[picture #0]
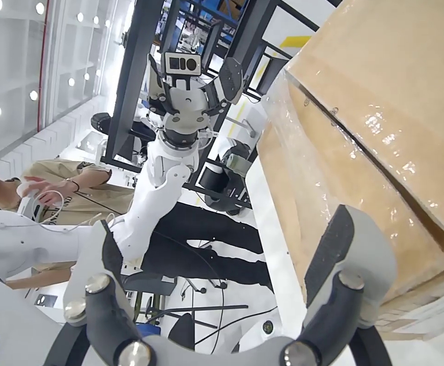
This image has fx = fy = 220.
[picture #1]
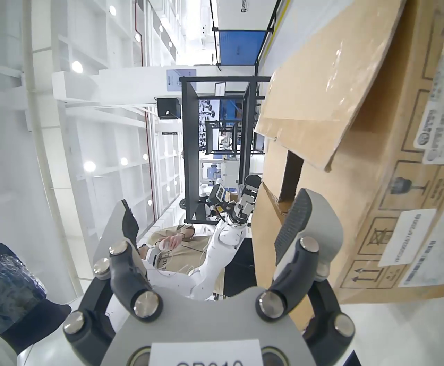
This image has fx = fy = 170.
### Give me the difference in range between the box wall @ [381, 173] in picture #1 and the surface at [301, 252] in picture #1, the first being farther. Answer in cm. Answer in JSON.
{"estimate_cm": 2.8}

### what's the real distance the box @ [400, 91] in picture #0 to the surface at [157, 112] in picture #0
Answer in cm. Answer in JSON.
{"estimate_cm": 29.9}

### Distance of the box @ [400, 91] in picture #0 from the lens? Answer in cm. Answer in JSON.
{"estimate_cm": 15.9}

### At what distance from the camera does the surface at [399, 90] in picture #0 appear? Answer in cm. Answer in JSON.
{"estimate_cm": 16.1}

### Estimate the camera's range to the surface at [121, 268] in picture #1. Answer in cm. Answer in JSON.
{"estimate_cm": 7.0}

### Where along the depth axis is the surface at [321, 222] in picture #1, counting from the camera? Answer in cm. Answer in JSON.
{"estimate_cm": 7.9}

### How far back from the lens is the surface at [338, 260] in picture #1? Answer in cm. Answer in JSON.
{"estimate_cm": 13.6}

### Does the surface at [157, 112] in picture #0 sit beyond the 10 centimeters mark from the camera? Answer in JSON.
{"estimate": true}

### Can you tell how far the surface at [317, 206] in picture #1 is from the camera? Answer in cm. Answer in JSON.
{"estimate_cm": 8.3}

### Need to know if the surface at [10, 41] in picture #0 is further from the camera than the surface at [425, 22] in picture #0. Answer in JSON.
{"estimate": true}

